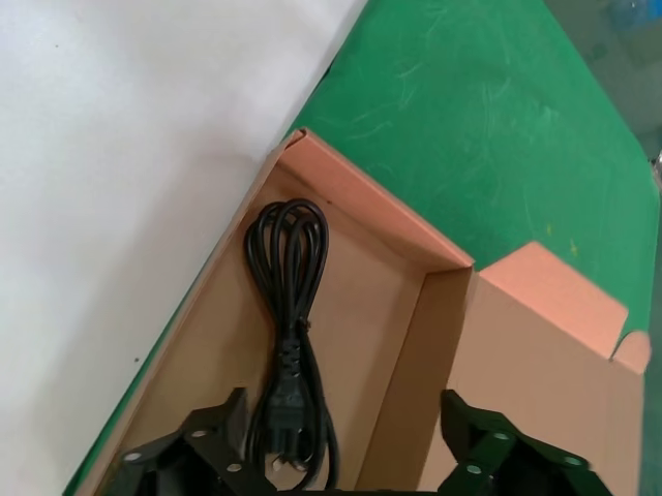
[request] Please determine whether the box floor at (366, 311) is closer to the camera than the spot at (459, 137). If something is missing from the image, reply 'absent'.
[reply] Yes.
